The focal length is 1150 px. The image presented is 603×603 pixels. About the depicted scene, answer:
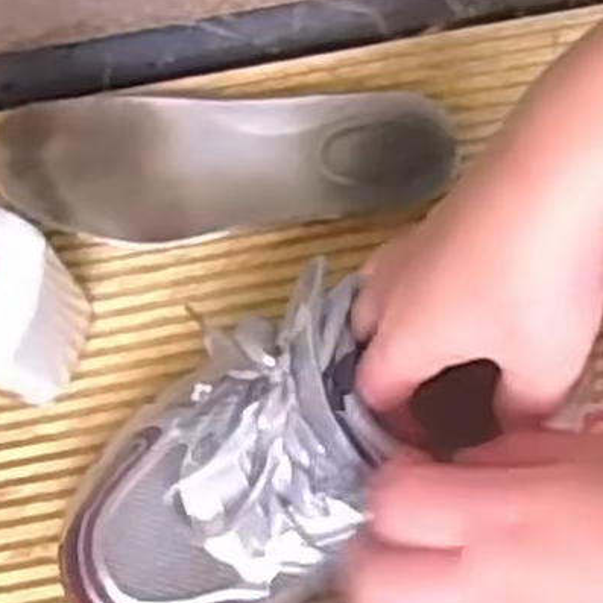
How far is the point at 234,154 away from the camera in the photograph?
0.549 m

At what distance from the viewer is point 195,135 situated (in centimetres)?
54.8

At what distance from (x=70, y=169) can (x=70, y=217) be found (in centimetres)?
2.3

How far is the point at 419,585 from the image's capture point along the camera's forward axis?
383 millimetres

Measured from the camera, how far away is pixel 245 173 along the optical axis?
1.799 feet

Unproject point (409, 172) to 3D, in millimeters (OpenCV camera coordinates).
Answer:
(52, -62, 555)

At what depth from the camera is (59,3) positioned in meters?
0.582

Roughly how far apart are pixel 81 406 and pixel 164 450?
0.069 metres

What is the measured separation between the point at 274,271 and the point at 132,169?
0.083 meters

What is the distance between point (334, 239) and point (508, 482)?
0.198 meters

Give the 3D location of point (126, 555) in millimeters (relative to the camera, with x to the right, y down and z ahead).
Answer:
(-70, 100, 469)

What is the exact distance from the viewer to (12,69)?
57.6 centimetres

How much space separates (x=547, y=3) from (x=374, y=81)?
108 millimetres

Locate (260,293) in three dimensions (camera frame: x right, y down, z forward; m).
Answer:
(-0.020, -0.004, 0.549)

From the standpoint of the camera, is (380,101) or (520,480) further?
(380,101)

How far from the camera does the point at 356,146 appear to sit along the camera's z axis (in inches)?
21.74

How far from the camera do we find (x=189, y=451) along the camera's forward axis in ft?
1.553

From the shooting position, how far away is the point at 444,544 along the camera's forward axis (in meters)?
0.382

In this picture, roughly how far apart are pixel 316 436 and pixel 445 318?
0.086 meters
